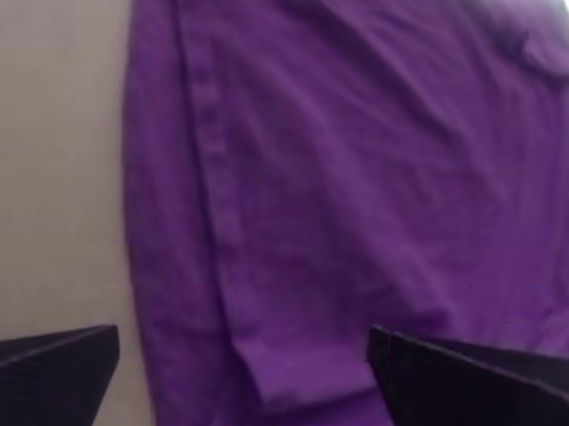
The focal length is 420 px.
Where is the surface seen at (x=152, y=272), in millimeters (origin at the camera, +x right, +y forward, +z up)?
(-70, 218, -32)

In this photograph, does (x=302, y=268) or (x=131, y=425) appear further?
(x=302, y=268)

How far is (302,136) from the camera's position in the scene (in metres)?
0.27

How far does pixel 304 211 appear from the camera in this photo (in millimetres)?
258

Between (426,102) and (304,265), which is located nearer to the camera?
(304,265)

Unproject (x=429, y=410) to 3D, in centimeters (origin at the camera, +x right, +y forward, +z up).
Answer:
(3.2, 7.9, -4.1)

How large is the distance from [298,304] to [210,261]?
0.193 ft

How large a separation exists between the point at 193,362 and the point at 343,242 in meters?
0.12

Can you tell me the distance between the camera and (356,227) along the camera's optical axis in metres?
0.27

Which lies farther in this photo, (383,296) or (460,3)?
(460,3)

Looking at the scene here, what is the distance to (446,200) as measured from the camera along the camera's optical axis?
1.026 feet

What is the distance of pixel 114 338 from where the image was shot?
3.84 inches

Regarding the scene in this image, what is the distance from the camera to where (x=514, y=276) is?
1.113 ft

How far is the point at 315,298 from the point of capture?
0.828 feet

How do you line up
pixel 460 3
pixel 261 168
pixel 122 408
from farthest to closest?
pixel 460 3
pixel 261 168
pixel 122 408

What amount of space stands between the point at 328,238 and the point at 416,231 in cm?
7.5

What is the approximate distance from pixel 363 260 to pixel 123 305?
0.493 ft

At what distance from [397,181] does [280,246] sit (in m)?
0.10

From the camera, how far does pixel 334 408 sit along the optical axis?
0.24m

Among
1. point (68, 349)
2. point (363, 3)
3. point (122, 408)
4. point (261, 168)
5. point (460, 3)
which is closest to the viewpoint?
point (68, 349)

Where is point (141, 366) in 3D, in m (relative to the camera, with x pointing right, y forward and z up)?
(-0.076, 0.209, -0.083)

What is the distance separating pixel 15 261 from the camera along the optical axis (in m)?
0.19

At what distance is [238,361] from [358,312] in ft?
0.27
